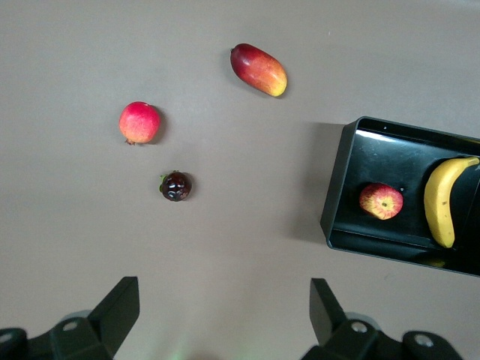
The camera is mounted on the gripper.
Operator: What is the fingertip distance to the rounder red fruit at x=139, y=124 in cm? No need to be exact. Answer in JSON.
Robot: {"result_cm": 45}
